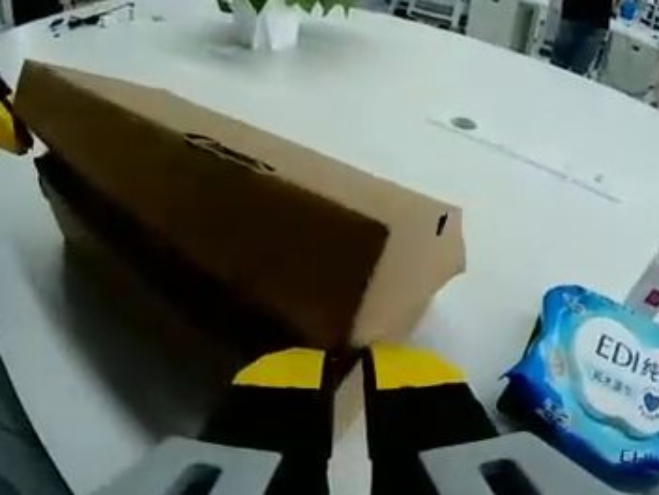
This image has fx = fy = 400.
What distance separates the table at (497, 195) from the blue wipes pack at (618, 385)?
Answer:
25.8 centimetres
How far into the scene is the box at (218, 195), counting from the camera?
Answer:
12.2 centimetres
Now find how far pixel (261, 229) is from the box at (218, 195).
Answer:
2.0 centimetres
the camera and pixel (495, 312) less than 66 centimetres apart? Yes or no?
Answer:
yes
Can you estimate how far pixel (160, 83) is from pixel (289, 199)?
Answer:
60.1 centimetres
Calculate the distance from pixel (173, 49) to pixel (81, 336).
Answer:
69.6 centimetres
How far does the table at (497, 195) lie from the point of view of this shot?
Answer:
40.5 centimetres
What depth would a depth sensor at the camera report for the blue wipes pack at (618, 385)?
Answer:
19.7 centimetres
